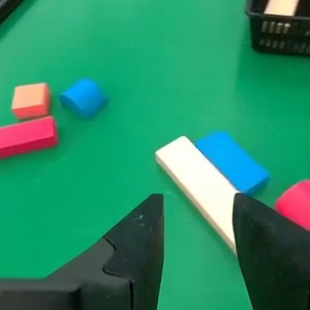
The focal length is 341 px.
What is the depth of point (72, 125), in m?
0.326
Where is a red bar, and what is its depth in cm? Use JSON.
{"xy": [13, 138], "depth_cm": 30.1}
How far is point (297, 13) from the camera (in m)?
0.401
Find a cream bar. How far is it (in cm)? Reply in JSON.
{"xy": [196, 185], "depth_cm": 26.0}
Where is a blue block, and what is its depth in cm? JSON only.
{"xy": [232, 160], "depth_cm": 27.3}
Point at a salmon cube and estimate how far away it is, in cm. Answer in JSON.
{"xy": [30, 98], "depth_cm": 32.8}
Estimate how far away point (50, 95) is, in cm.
35.2
